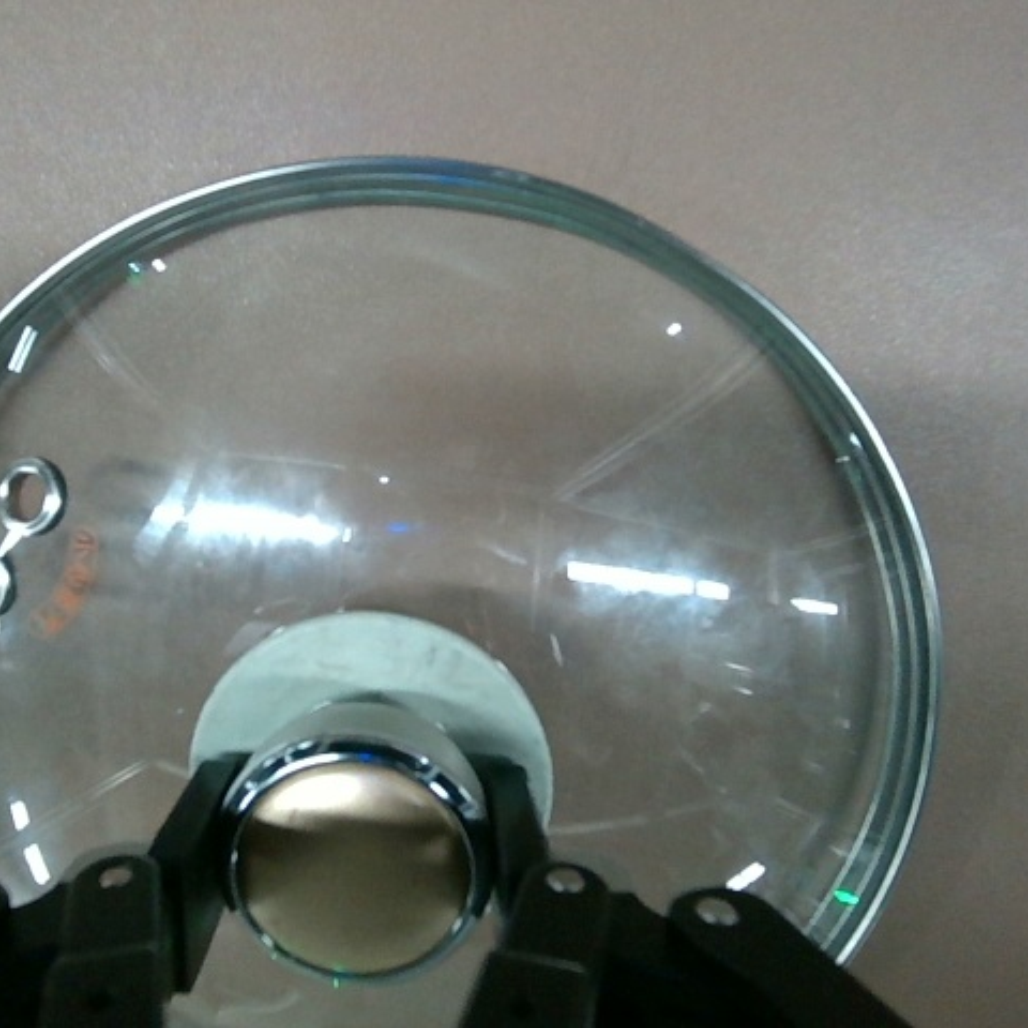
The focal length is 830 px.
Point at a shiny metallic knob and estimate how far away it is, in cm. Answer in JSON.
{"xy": [356, 877], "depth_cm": 13.4}
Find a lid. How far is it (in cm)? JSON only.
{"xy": [452, 397], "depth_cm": 17.8}
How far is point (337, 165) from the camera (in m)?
0.17
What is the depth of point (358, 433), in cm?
18.0
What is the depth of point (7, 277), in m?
0.18
